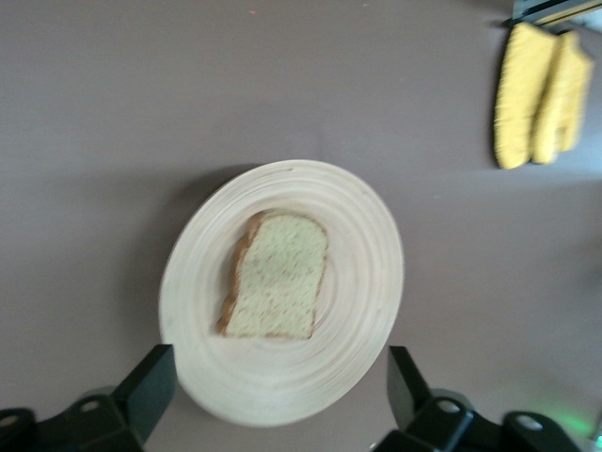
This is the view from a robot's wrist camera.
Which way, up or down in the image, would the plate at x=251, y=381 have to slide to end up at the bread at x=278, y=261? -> up
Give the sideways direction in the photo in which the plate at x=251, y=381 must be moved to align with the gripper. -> right
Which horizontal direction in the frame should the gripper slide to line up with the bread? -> left
